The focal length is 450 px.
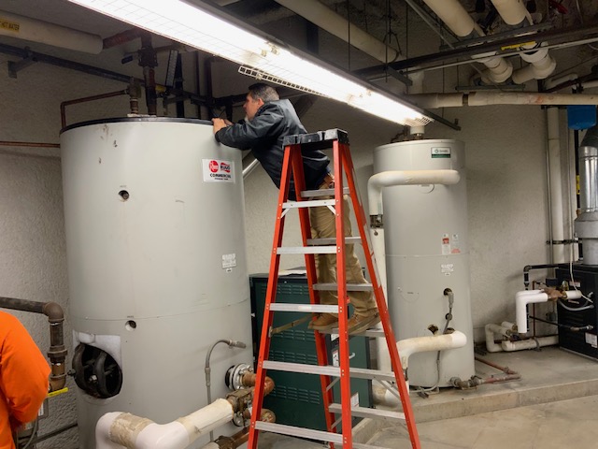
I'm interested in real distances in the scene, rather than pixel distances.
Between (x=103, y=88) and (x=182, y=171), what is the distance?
1363 millimetres

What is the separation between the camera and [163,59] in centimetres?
353

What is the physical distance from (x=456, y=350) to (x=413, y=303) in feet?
1.66

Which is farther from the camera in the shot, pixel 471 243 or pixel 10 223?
pixel 471 243

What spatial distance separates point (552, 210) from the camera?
15.0 feet

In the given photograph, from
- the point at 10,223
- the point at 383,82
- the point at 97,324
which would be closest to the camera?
the point at 97,324

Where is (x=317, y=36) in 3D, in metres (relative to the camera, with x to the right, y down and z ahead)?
(0.16, -1.67, 3.99)

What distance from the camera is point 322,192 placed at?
6.81 ft

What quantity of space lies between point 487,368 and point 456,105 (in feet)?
7.50

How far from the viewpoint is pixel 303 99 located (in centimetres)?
375

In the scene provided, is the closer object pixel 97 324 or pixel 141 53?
pixel 97 324

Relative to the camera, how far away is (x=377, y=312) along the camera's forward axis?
2.25 metres

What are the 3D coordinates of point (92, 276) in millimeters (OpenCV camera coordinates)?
(-973, 245, 2133)

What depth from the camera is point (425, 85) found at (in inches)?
175

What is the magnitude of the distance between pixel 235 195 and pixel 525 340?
3485 millimetres

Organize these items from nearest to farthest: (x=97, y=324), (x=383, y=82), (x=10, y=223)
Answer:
1. (x=97, y=324)
2. (x=10, y=223)
3. (x=383, y=82)

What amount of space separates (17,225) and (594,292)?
174 inches

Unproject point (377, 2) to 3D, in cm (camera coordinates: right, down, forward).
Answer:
(73, -205, 416)

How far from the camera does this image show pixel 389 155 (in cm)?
363

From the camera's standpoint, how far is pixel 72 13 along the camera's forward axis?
2875 mm

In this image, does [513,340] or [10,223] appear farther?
[513,340]

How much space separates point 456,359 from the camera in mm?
3602

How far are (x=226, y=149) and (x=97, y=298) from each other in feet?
3.14
